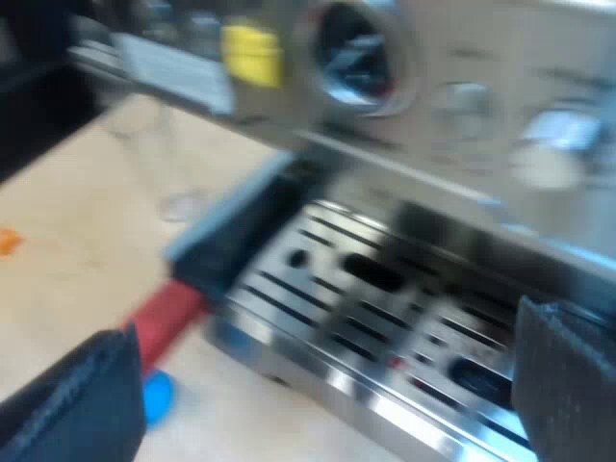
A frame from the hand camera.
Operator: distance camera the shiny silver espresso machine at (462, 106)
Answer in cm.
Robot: 18.4 centimeters
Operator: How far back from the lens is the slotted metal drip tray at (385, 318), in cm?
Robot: 39.2 centimeters
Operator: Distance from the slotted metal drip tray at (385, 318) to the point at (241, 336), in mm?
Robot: 101 millimeters
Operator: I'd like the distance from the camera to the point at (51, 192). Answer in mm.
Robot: 627 millimeters
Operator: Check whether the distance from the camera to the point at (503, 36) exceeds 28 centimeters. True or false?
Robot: False
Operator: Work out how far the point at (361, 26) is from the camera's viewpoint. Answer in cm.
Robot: 19.1 centimeters
